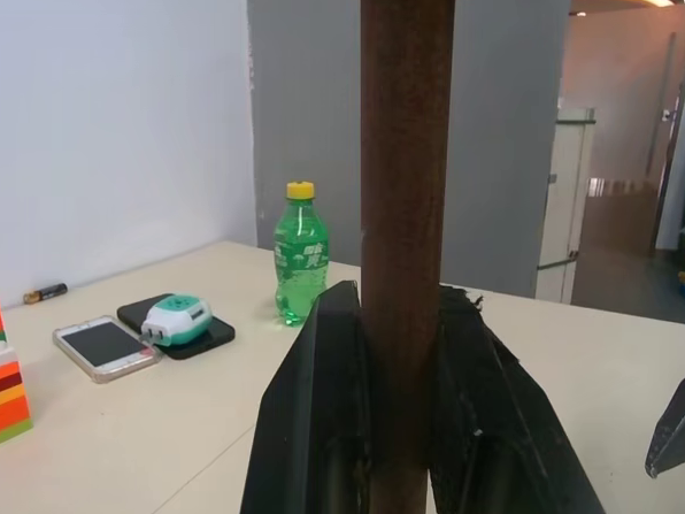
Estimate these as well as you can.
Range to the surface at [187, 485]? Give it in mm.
302 millimeters
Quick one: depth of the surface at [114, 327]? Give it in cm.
50.5 centimeters
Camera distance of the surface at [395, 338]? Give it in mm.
70 millimeters
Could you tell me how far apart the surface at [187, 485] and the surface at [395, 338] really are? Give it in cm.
29.2 centimeters
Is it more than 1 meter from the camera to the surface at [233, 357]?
No
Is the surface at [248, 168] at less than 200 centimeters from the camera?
Yes
